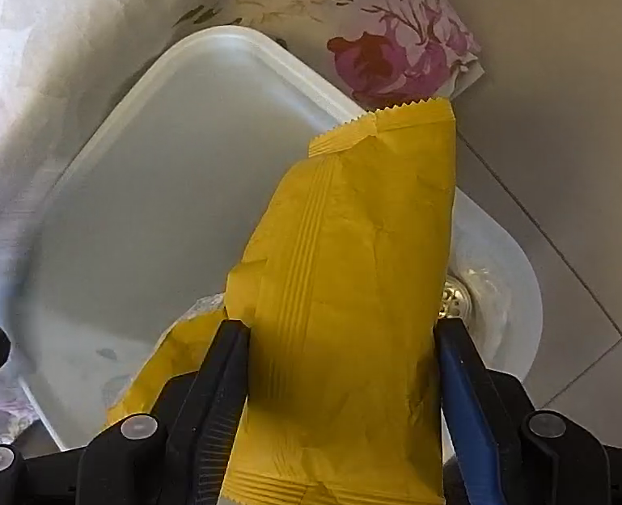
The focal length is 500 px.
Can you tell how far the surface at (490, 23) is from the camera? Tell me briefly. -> Along the camera's viewing axis, the surface at (490, 23) is 443 mm out.
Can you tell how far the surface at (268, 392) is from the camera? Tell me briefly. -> Along the camera's viewing axis, the surface at (268, 392) is 117 mm out.
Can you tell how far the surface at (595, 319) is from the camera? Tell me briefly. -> Along the camera's viewing axis, the surface at (595, 319) is 385 mm out.
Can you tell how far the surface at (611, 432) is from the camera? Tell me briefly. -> Along the camera's viewing axis, the surface at (611, 432) is 367 mm out.
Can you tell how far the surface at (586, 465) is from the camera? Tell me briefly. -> Along the camera's viewing axis, the surface at (586, 465) is 65 mm out.
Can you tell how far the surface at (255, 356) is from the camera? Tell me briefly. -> Along the camera's viewing axis, the surface at (255, 356) is 121 mm out.
